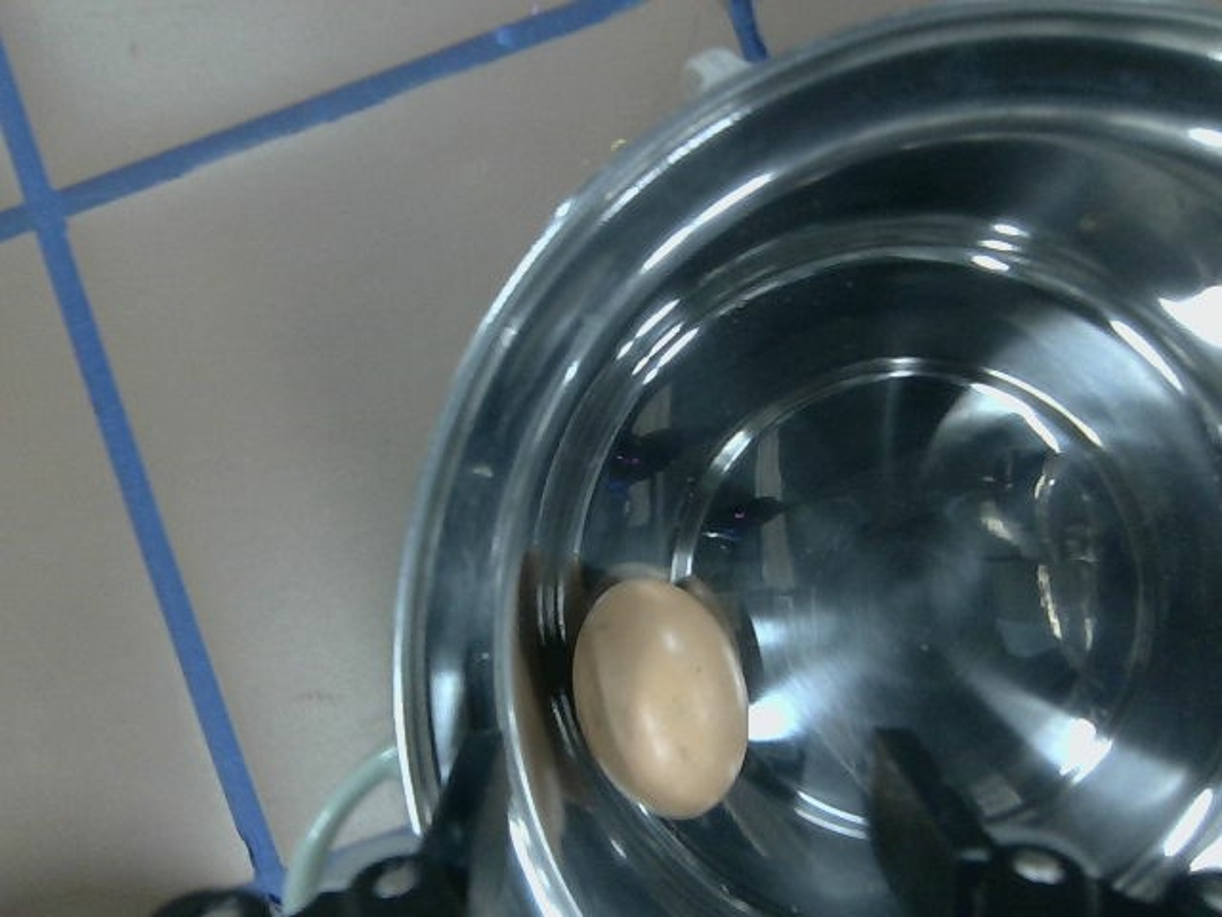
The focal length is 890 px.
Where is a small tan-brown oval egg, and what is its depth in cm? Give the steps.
Location: (659, 692)
Endpoints: (660, 581), (660, 814)
Apparent size = 814 - 581 = 233 px
Physical size ≈ 5.6 cm
Depth = focal length * physical size / apparent size = 890 * 5.6 / 233 = 21.4 cm
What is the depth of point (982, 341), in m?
0.24
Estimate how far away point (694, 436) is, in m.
0.24
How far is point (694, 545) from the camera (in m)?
0.25
